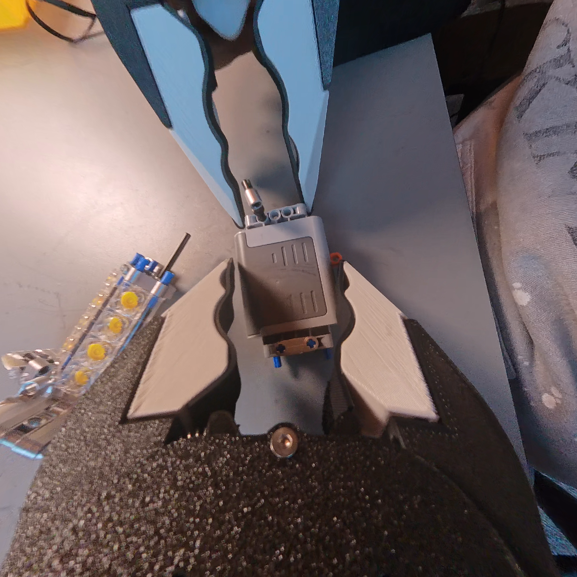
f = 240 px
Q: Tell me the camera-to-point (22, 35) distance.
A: about 25.1 centimetres
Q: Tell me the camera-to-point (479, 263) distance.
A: about 15.6 centimetres
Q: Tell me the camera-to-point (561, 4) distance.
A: about 13.4 centimetres
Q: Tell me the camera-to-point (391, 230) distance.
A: about 16.8 centimetres
